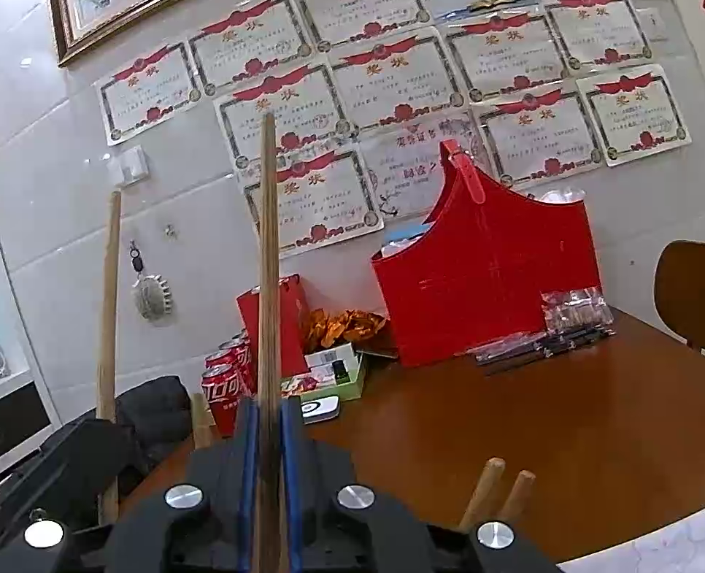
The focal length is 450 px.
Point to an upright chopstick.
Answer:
(268,255)

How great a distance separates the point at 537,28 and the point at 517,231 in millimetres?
532

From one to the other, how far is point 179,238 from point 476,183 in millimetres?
698

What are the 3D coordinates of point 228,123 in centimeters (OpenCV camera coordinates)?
(-27.6, -37.9, 96.7)

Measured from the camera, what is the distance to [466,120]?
91.8cm

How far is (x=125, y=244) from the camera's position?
104.4cm

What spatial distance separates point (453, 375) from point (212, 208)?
0.656m

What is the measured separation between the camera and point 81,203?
1.038 metres

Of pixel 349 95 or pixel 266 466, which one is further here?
pixel 349 95

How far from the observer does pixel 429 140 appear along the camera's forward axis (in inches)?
36.73

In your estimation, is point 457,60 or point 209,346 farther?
point 209,346

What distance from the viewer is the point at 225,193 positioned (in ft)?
3.267

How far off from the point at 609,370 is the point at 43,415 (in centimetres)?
145.3

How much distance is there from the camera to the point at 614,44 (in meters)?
0.840

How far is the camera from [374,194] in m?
0.966

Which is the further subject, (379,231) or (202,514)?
(379,231)

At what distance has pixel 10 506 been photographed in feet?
0.258

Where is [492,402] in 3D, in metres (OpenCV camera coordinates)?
(0.197, 0.156, 0.587)
